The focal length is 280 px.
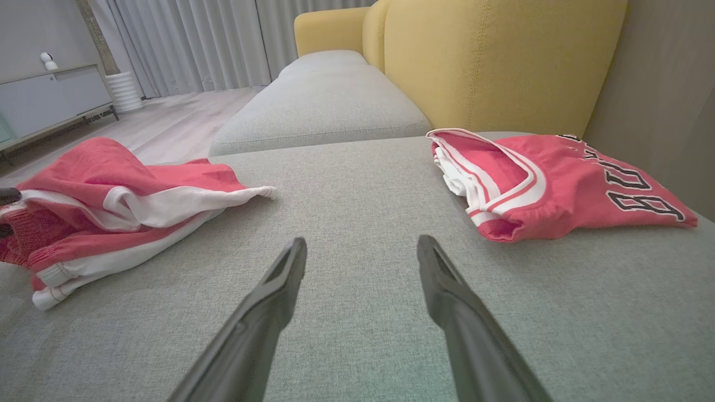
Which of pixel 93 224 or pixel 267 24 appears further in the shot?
pixel 267 24

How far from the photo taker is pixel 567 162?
0.837 ft

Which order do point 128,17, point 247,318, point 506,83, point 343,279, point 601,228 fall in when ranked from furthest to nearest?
1. point 128,17
2. point 506,83
3. point 601,228
4. point 343,279
5. point 247,318

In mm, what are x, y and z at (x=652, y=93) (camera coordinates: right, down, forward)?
(540, -238, 473)

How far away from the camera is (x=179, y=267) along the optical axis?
0.22 metres

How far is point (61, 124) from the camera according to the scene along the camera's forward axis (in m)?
2.03

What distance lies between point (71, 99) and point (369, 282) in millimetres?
3188

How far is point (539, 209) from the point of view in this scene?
196 mm

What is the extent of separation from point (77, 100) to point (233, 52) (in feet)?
5.71

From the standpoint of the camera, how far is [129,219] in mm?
213

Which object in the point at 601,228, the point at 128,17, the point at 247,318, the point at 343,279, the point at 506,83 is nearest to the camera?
the point at 247,318

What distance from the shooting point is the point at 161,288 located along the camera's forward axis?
0.671ft

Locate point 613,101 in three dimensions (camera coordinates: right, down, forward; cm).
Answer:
(52.7, -25.1, 54.3)

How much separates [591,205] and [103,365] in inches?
14.81

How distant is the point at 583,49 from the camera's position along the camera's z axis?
0.50 meters

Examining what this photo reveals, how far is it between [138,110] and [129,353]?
3.79 metres

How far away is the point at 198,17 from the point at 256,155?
384.4 cm

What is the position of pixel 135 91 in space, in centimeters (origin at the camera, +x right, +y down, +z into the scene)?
(-239.1, -141.9, 286.6)

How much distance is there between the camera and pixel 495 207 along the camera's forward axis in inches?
7.72

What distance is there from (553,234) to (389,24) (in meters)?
1.44

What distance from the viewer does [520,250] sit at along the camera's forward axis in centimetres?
21.6

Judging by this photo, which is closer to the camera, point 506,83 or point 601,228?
point 601,228

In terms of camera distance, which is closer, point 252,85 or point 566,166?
point 566,166
